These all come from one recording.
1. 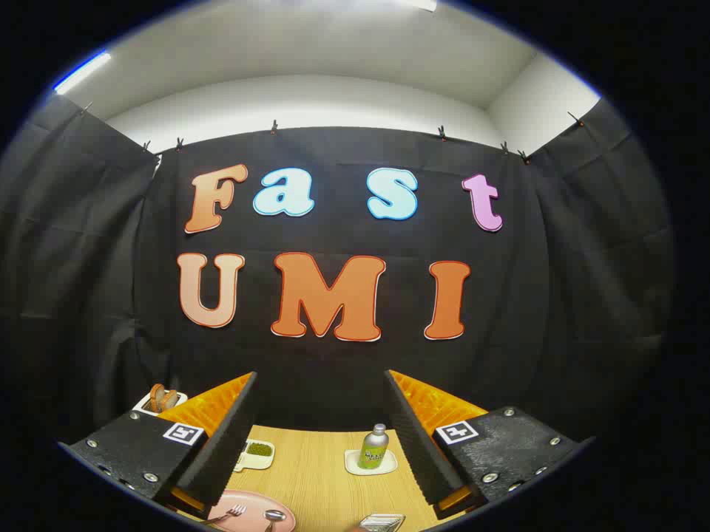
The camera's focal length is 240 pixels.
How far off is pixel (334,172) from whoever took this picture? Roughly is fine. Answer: 813 millimetres.
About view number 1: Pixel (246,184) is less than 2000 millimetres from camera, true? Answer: Yes.
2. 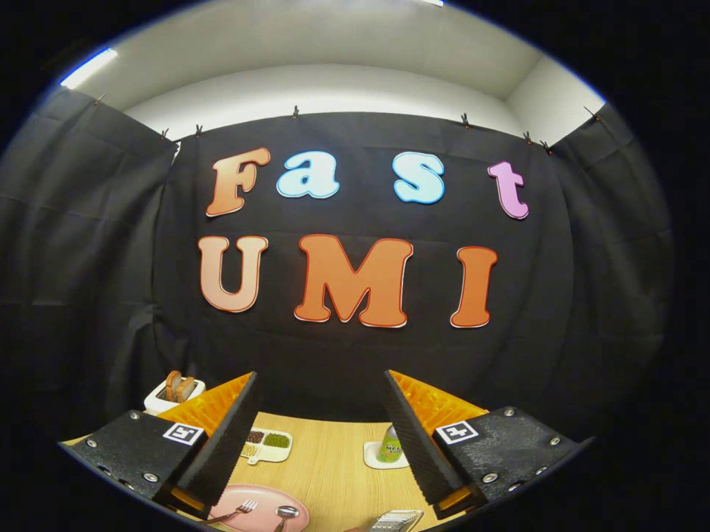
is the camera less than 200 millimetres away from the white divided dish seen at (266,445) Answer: No.
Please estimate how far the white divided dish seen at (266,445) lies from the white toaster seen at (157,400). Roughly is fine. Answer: 311 millimetres.
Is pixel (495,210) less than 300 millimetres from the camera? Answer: No.
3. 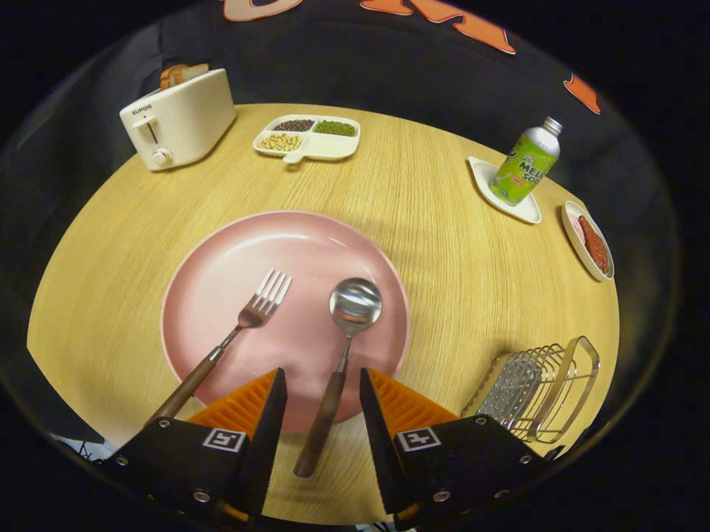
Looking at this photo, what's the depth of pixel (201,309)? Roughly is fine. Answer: 183 millimetres.
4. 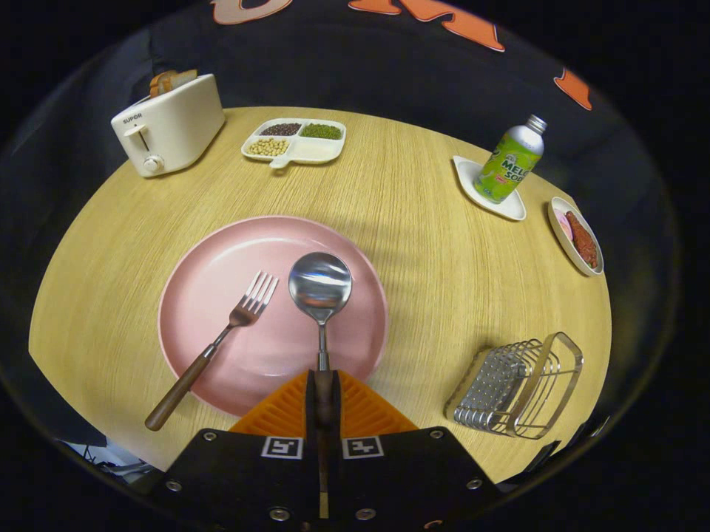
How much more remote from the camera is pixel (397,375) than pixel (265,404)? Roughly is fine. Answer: 116 millimetres.
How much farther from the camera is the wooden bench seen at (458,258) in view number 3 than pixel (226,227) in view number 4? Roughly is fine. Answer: 45 millimetres.
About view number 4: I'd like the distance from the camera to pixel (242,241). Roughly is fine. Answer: 234 millimetres.
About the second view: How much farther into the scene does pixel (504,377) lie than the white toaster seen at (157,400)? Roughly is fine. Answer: 358 millimetres.
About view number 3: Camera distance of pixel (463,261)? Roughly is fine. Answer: 262 millimetres.
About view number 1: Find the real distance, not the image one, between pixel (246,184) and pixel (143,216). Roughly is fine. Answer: 528 millimetres.
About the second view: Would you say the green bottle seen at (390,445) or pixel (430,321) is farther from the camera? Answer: Pixel (430,321).
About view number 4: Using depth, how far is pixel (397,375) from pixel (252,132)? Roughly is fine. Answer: 503 millimetres.
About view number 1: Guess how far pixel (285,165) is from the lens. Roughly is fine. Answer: 816 millimetres.
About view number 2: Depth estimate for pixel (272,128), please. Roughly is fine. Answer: 818 millimetres.
